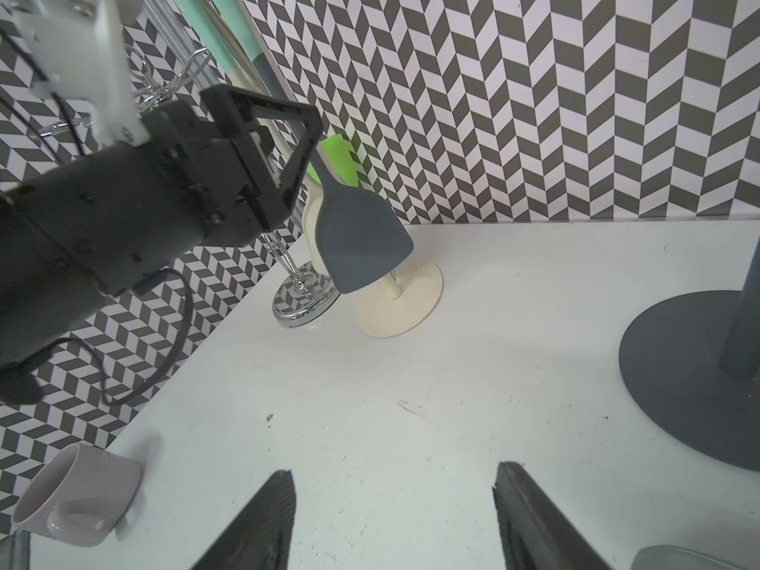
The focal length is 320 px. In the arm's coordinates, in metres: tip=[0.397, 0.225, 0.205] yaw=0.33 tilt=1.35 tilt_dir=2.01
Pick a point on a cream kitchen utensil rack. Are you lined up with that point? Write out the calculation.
Cream kitchen utensil rack: pixel (410, 300)
Going straight down, the gripper lands: below the image
Gap right in the image ≈ -0.030 m
Gap up in the image ≈ 0.284 m
Image right, in the arm's axes = (cos(yaw), sin(yaw)) = (cos(0.33), sin(0.33)) = (0.946, 0.324)
Image up, in the arm's axes = (-sin(yaw), cos(yaw)) = (-0.324, 0.946)
Move = gap right * image right + gap up * image up = -0.030 * (0.946, 0.324) + 0.284 * (-0.324, 0.946) = (-0.120, 0.259) m
New position = tip + move = (0.397, 0.225) + (-0.120, 0.259) = (0.277, 0.484) m
Distance to move = sqrt((-0.120)^2 + 0.259^2) = 0.285 m
Lined up (within 0.02 m)? 0.285 >= 0.02, so no
